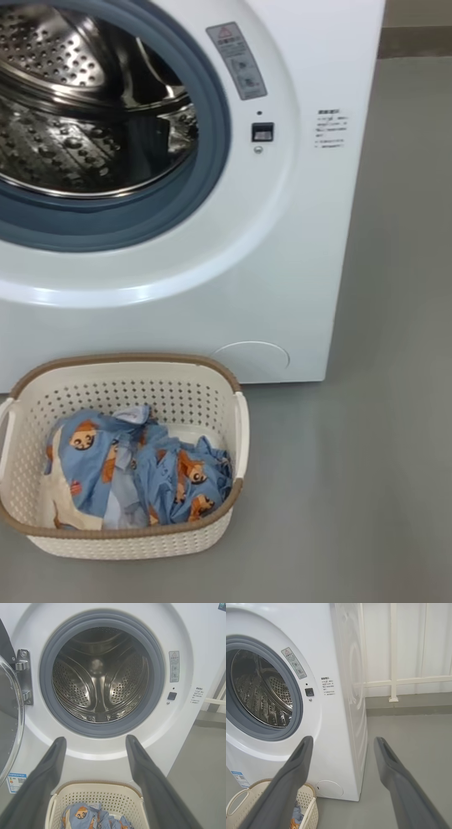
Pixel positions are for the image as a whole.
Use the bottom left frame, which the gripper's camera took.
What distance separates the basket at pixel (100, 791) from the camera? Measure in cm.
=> 54.4
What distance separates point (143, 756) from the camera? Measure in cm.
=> 8.6
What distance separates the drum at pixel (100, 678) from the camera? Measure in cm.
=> 74.4
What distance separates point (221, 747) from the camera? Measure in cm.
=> 120.3
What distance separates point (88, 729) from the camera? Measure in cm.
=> 48.2
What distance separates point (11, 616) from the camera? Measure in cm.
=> 30.8
